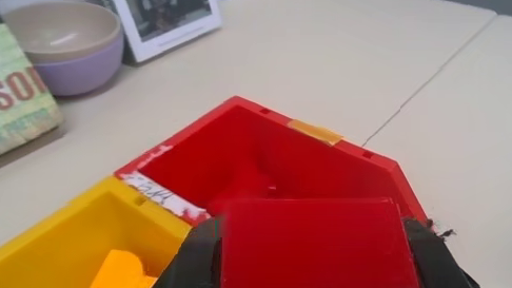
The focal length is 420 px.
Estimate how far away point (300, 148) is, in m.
0.299
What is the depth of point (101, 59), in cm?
45.7
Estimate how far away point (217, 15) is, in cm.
61.6
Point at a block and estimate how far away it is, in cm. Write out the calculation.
Position in the image: (121, 268)
Endpoints: (93, 280), (138, 258)
Size in pixels = sqrt((138 - 93)^2 + (280 - 258)^2) = 50 px
True size: about 3.0 cm
Depth = focal length * true size / size in pixels = 420 * 3.0 / 50 = 25.2 cm
